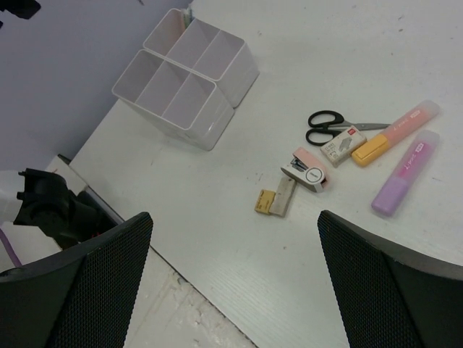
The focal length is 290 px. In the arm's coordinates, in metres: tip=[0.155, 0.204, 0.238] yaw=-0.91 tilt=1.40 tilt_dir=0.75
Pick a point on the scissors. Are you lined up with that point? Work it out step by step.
Scissors: at (325, 123)
Spot straight below the gripper: (326, 279)
Error right in the image ≈ 0.032 m
Error up in the image ≈ 0.212 m
Image right, in the arm's axes = (cos(yaw), sin(yaw)) = (cos(-0.91), sin(-0.91)) = (0.614, -0.790)
Image up, in the arm's axes = (-sin(yaw), cos(yaw)) = (0.790, 0.614)
Move = error right × image right + error up × image up = 0.032 × (0.614, -0.790) + 0.212 × (0.790, 0.614) = (0.187, 0.105) m
New position = tip + move = (0.155, 0.204) + (0.187, 0.105) = (0.342, 0.309) m
Length of the move = √(0.187² + 0.105²) = 0.214 m
Lined up (within 0.02 m)? 0.214 ≥ 0.02, so no
